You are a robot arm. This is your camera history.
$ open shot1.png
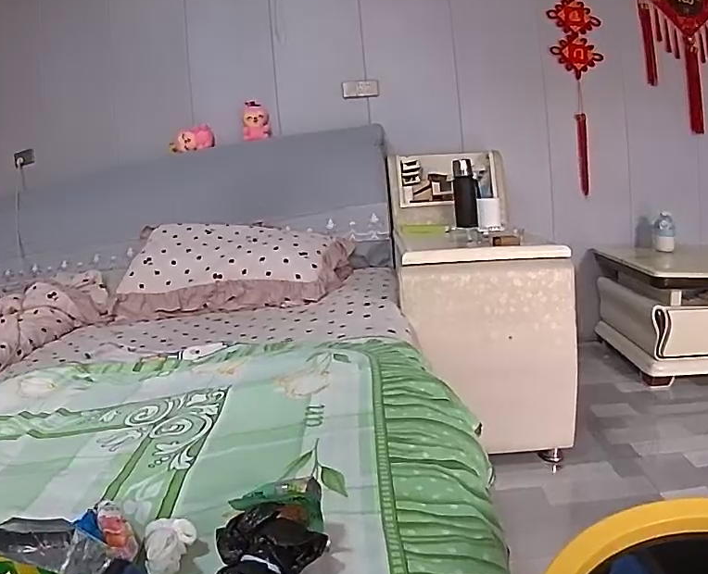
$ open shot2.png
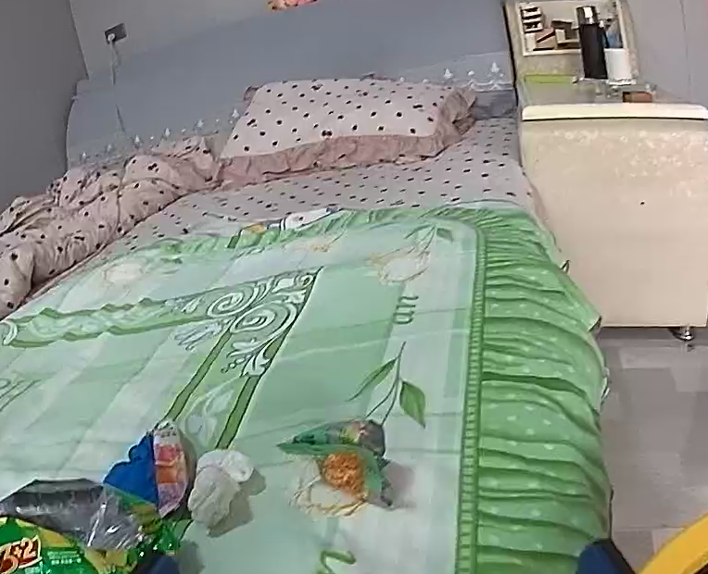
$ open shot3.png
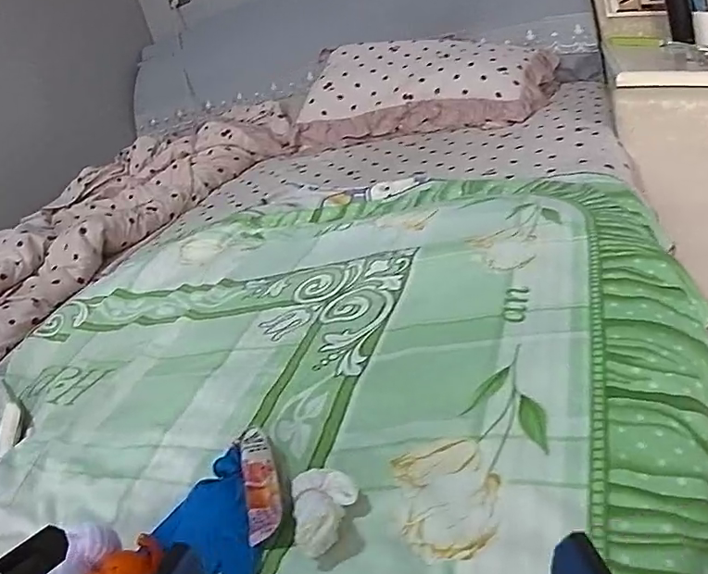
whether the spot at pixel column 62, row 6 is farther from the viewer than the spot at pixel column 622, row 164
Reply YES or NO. YES
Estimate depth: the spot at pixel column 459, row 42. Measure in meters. 1.73 metres
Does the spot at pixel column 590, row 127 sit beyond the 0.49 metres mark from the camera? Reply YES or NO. YES
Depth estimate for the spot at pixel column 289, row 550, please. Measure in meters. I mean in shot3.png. 0.37 metres
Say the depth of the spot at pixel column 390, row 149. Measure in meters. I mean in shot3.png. 1.58 metres
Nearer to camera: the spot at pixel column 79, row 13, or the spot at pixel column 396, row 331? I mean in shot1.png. the spot at pixel column 396, row 331
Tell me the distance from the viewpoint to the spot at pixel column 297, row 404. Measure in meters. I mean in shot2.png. 0.50 metres
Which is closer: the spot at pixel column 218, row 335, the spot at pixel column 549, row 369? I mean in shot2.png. the spot at pixel column 549, row 369
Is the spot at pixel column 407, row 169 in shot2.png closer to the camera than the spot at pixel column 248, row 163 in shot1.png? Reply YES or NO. YES
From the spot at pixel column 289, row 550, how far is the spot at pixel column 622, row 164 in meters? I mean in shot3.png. 0.96 metres
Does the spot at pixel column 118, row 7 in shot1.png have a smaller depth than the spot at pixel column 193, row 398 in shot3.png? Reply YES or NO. NO
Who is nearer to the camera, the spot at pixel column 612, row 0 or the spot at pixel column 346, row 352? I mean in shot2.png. the spot at pixel column 346, row 352
